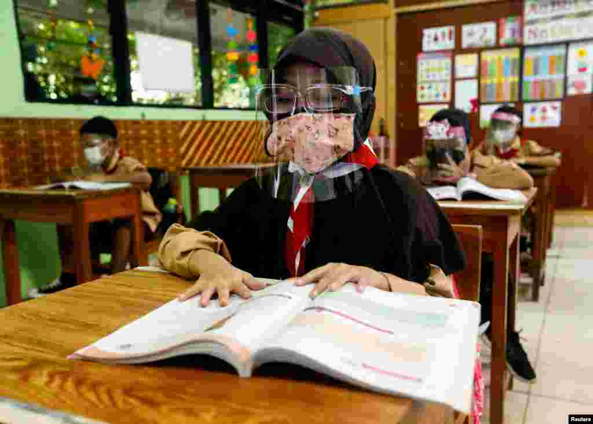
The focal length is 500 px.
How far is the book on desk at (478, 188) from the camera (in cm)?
179.4
